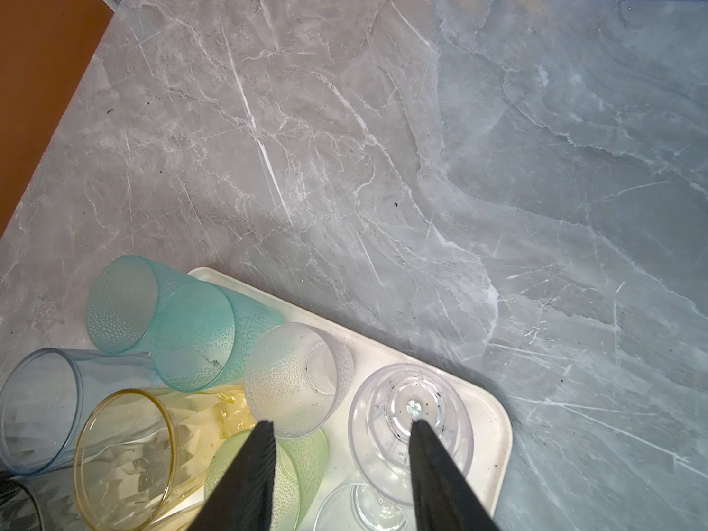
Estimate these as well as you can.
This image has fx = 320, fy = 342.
The estimated depth of point (x=351, y=430) from the camera is 9 inches.
Looking through the camera, point (x=279, y=278) is about 15 inches away.
The photo places point (x=276, y=381) at a depth of 9 inches.
Point (x=522, y=444) is at a depth of 11 inches.
Along the camera's viewing axis, point (x=56, y=301) is 18 inches out.
Comparing how far point (x=481, y=276) and point (x=151, y=8) are from the camera, the farther is point (x=151, y=8).
Taking depth into account, point (x=351, y=430) and point (x=481, y=276) are 7 inches apart.
